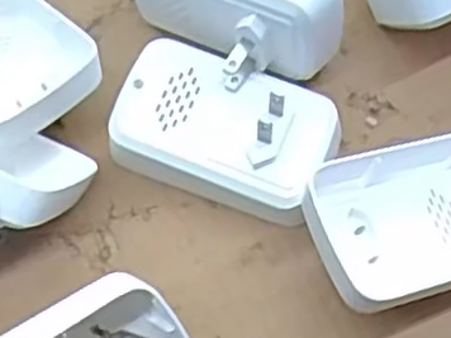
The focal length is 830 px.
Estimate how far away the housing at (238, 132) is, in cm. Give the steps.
Endpoints: (126, 77), (335, 155)
Physical span: about 9.5 cm
Span in pixels = sqrt((335 - 126)^2 + (155 - 77)^2) = 223 px
Depth = focal length * physical span / span in pixels = 830 * 9.5 / 223 = 35.4 cm
